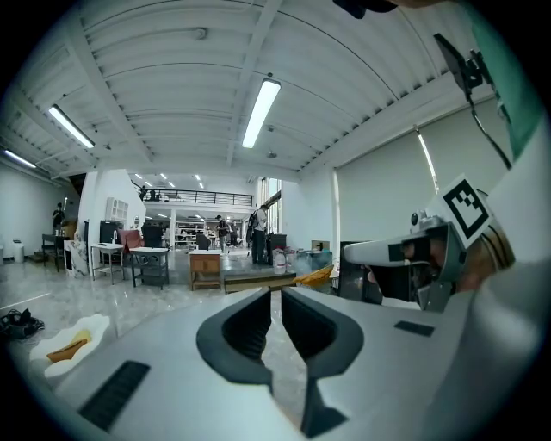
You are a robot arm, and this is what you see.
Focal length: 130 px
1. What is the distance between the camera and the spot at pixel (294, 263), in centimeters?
about 304.5 centimeters
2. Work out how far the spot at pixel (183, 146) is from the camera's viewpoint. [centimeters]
about 229.0 centimeters
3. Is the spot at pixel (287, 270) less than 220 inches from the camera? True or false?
true
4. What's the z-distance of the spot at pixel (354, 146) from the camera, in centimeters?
about 198.2 centimeters
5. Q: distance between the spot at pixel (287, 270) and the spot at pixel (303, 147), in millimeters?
about 2979 millimeters
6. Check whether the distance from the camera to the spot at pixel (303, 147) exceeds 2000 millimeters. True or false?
true
